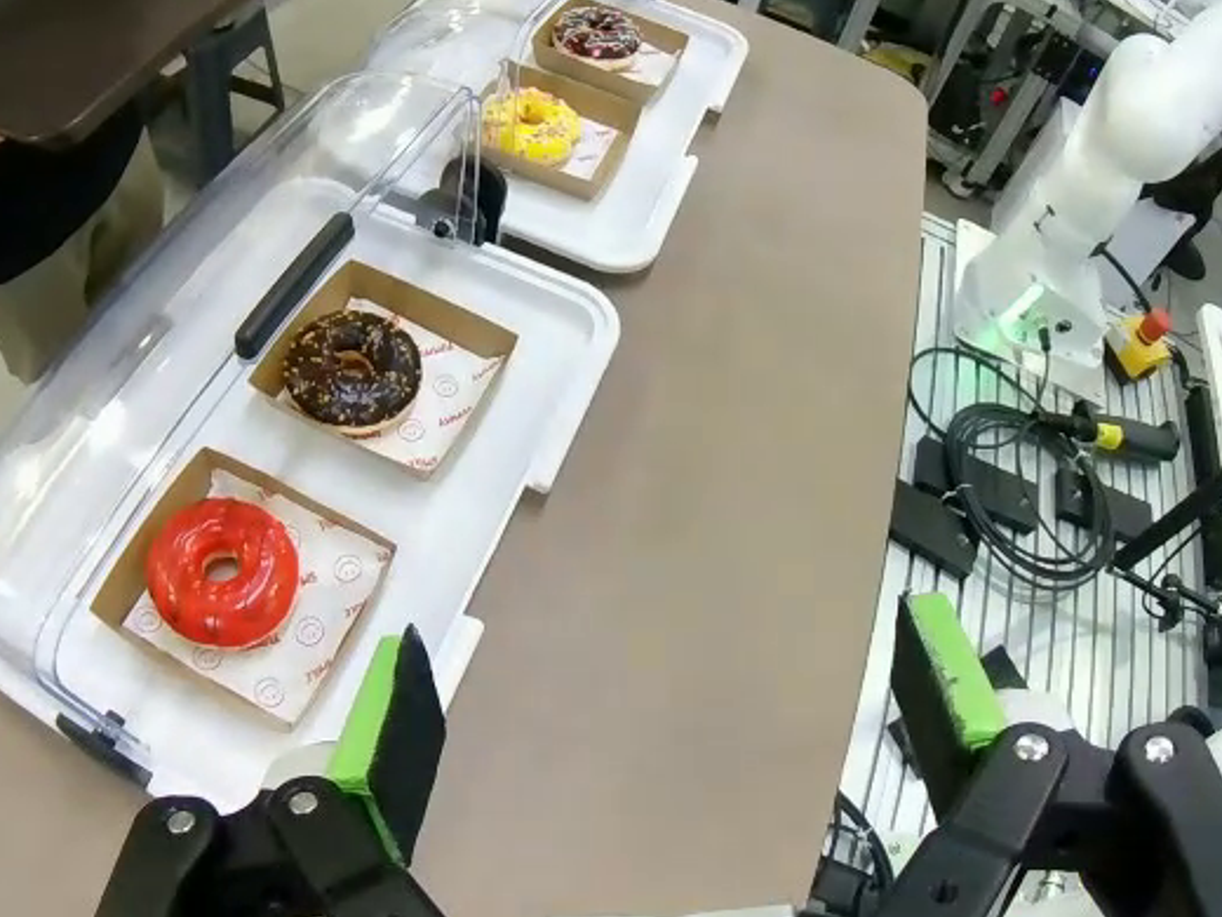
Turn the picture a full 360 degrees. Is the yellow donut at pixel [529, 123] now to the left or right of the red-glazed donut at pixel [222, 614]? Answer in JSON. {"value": "right"}
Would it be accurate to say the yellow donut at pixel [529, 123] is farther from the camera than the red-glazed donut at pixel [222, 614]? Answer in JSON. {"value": "yes"}
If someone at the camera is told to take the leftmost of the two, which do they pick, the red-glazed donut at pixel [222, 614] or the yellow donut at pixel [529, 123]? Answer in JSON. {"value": "the red-glazed donut"}
